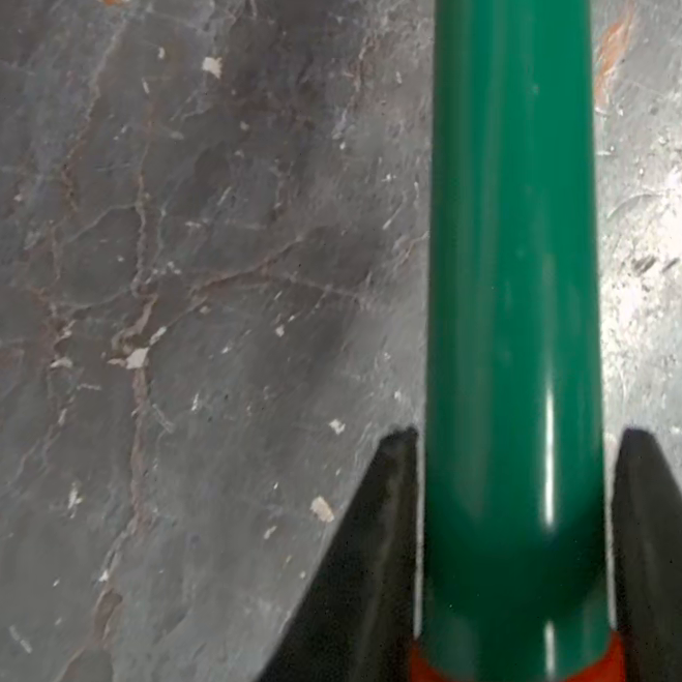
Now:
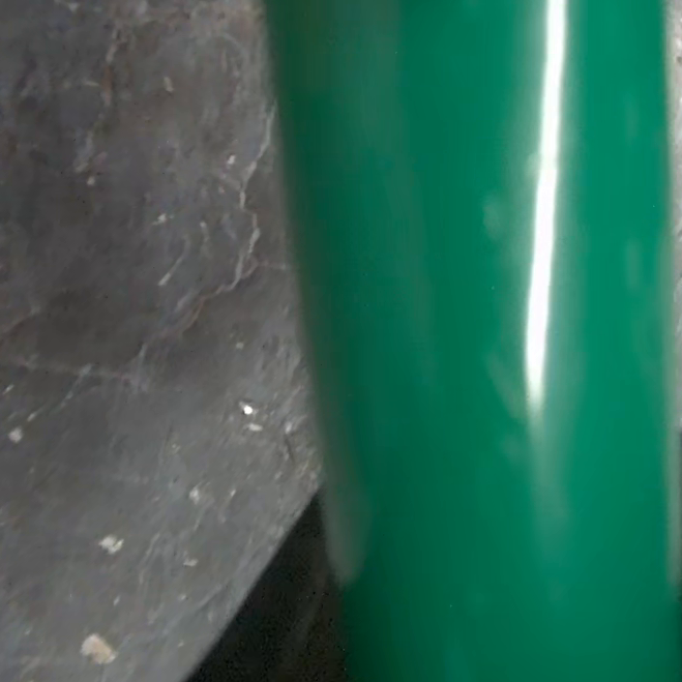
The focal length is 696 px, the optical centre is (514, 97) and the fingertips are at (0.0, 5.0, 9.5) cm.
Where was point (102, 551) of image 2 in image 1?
[331, 430]
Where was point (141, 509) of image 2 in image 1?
[359, 401]
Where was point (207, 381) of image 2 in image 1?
[412, 306]
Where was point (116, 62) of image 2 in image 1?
[365, 60]
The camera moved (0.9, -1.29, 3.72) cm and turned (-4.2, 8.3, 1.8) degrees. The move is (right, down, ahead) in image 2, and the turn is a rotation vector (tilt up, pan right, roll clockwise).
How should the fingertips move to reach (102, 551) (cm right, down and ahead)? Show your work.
Same point in image 1: (331, 430)
Lens distortion: small
Without the rotation = (331, 430) rotated by (4.2, -8.3, -1.8) degrees = (236, 391)
Disparity in y = 391 - 551 = -160 px
Pixels from centre = 391 - 97 = 294 px
Depth = (focal length · move down - pixels from centre · move ahead) / disparity = (696 · (-1.29) - 294 · 3.72) / (-160) = (-897.84 - 1093.68) / (-160) = -1991.52 / (-160) = 12.4 cm
Right of the camera ≈ -7.4 cm
Down from the camera ≈ 7.6 cm
Offset = (right, down, depth) - fingertips = (-7.4, 7.6, 12.4) - (0.0, 5.0, 9.5) = (-7.4, 2.6, 2.9) cm
Is that point where the fingertips would close? no
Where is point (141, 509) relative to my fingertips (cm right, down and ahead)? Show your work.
Same point in image 1: (359, 401)
Lens distortion: small
Without the rotation = (359, 401) rotated by (4.2, -8.3, -1.8) degrees = (264, 360)
Disparity in y = 360 - 509 = -149 px
Pixels from centre = 360 - 97 = 263 px
Depth = (focal length · move down - pixels from centre · move ahead) / disparity = (696 · (-1.29) - 263 · 3.72) / (-149) = (-897.84 - 978.36) / (-149) = -1876.2 / (-149) = 12.6 cm
Right of the camera ≈ -6.8 cm
Down from the camera ≈ 7.0 cm
Offset = (right, down, depth) - fingertips = (-6.8, 7.0, 12.6) - (0.0, 5.0, 9.5) = (-6.8, 2.0, 3.1) cm
Is that point where the fingertips would close? no
